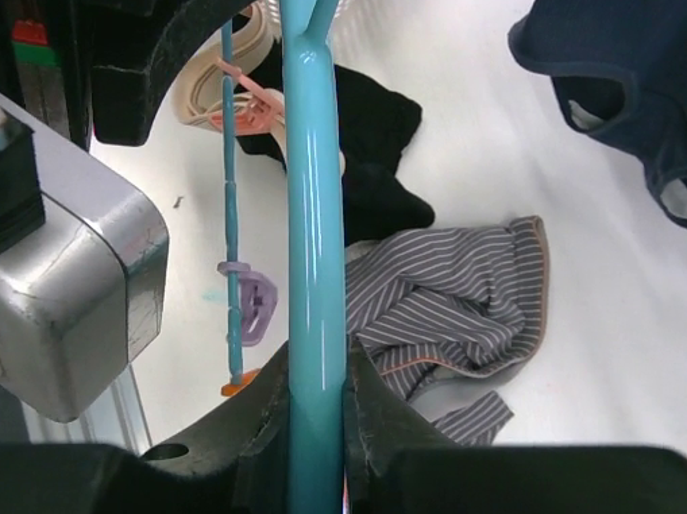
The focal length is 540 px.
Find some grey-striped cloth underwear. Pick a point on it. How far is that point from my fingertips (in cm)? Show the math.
Where the fingertips would meet: pixel (322, 349), depth ≈ 14.9 cm
Grey-striped cloth underwear: pixel (439, 297), depth ≈ 40.5 cm
Ahead = object depth - fingertip depth = 40.5 - 14.9 = 25.6 cm
Right of the fingertips ≈ 7.9 cm
Down from the fingertips ≈ -0.6 cm
Straight-line distance = √(ahead² + right² + down²) = √(25.6² + 7.9² + (-0.6)²) = 26.8 cm
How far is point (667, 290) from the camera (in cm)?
46.8
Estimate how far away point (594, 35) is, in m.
0.259
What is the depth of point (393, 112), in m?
0.460
